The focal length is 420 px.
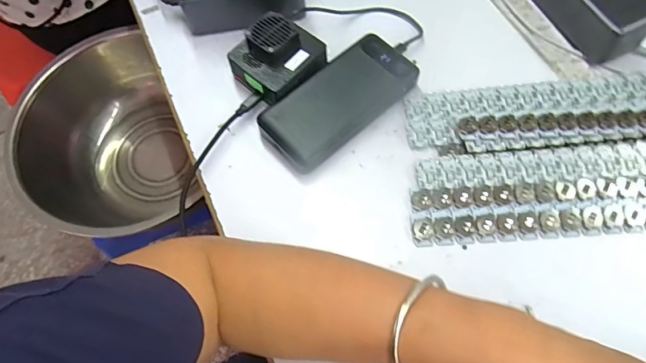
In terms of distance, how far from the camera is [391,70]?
0.41 meters

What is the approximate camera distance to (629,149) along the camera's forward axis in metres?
0.39

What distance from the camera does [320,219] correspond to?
384 mm

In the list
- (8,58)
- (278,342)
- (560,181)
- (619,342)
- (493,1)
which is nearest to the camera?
(278,342)

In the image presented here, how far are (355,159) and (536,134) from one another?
0.551 ft

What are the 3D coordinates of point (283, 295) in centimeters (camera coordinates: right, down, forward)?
(-2.3, 6.6, 24.4)

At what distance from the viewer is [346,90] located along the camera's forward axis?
1.357 ft

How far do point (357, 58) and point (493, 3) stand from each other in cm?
18.7

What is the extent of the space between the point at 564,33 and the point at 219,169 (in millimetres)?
393

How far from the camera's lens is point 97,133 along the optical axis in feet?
2.54

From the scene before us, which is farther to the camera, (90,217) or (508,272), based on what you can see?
(90,217)

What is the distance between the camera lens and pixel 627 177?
37.7cm

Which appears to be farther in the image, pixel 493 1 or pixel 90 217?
pixel 90 217

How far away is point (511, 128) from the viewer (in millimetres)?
389

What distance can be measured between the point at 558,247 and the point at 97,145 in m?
0.76

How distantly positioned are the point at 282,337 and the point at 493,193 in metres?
0.24

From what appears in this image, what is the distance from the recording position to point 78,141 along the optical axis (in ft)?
2.46

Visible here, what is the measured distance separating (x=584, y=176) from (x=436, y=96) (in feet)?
0.50

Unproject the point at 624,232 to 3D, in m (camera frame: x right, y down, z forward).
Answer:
(0.258, 0.044, 0.360)

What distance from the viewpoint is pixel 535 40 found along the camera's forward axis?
17.88 inches

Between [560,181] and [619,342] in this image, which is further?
[560,181]

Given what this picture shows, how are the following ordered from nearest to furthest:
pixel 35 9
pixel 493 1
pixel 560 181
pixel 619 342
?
pixel 619 342, pixel 560 181, pixel 493 1, pixel 35 9

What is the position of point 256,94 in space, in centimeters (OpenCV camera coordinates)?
(-6.7, -8.7, 42.2)
